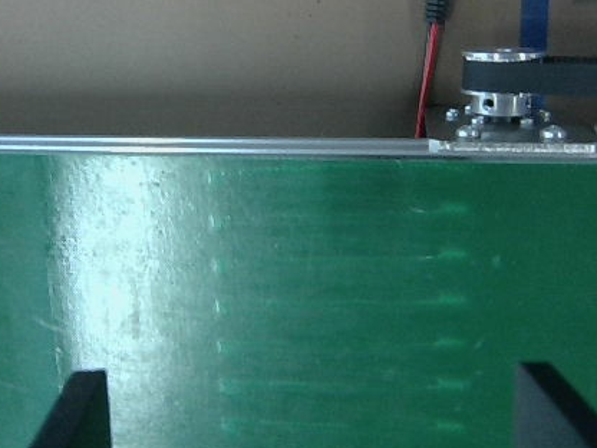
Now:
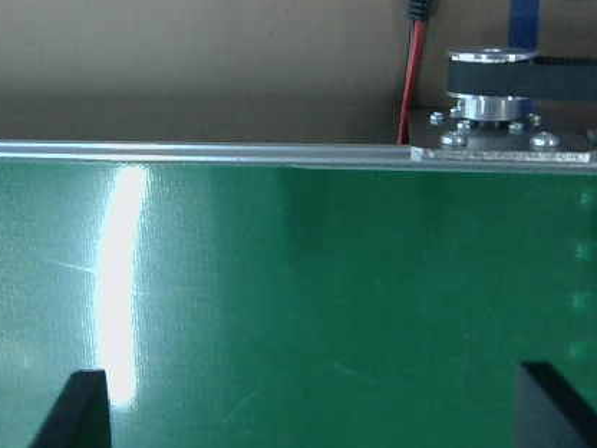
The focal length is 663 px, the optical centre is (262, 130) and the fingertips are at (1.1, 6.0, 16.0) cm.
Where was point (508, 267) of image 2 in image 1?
[519, 255]
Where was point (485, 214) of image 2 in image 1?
[498, 203]
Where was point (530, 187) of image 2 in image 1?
[539, 177]
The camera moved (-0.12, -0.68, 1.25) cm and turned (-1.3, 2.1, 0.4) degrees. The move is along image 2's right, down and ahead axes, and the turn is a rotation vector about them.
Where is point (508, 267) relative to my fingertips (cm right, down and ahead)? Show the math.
Same point in image 1: (519, 255)
Lens distortion: small
Corrected for the turn = (519, 255) rotated by (1.3, -2.1, -0.4) degrees = (491, 236)
Disparity in y = 236 - 267 = -31 px
Pixels from centre = 236 - 130 = 106 px
Depth = (focal length · move down - pixels from centre · move ahead) / disparity = (663 · (-0.68) - 106 · 1.25) / (-31) = (-450.84 - 132.5) / (-31) = -583.34 / (-31) = 18.8 cm
Right of the camera = (x - centre x) · depth / focal length = (508 - 262) · 18.8 / 663 = 7.0 cm
Down from the camera = (y - centre y) · depth / focal length = (267 - 130) · 18.8 / 663 = 3.9 cm
Offset = (right, down, depth) - fingertips = (7.0, 3.9, 18.8) - (1.1, 6.0, 16.0) = (5.9, -2.1, 2.8) cm
Would closing now pinch that exact spot? no
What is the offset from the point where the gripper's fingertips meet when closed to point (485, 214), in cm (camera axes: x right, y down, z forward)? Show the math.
Same point in image 1: (498, 203)
Lens distortion: small
Corrected for the turn = (498, 203) rotated by (1.3, -2.1, -0.4) degrees = (471, 185)
Disparity in y = 185 - 214 = -29 px
Pixels from centre = 185 - 130 = 55 px
Depth = (focal length · move down - pixels from centre · move ahead) / disparity = (663 · (-0.68) - 55 · 1.25) / (-29) = (-450.84 - 68.75) / (-29) = -519.59 / (-29) = 17.9 cm
Right of the camera = (x - centre x) · depth / focal length = (485 - 262) · 17.9 / 663 = 6.0 cm
Down from the camera = (y - centre y) · depth / focal length = (214 - 130) · 17.9 / 663 = 2.3 cm
Offset = (right, down, depth) - fingertips = (6.0, 2.3, 17.9) - (1.1, 6.0, 16.0) = (4.9, -3.7, 1.9) cm
Would closing now pinch that exact spot? no
